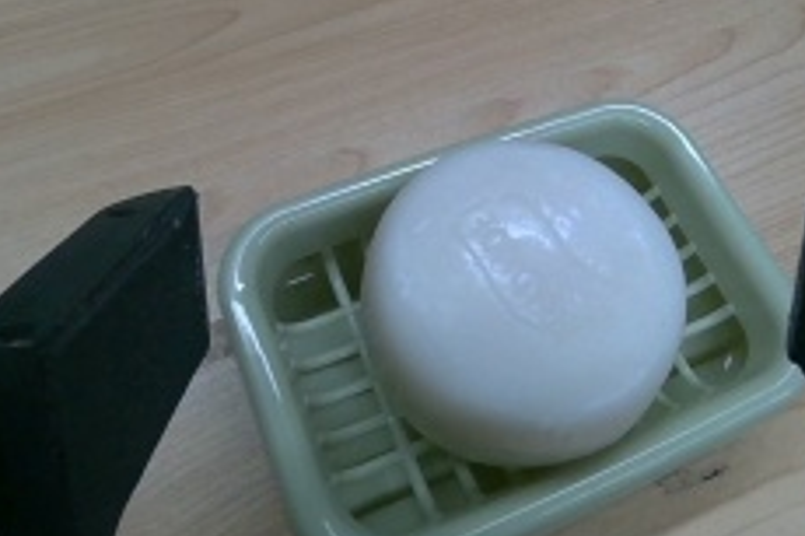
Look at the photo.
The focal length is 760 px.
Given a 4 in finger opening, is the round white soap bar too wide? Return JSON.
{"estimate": false}
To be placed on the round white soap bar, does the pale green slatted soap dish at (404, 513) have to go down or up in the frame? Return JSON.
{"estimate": "up"}
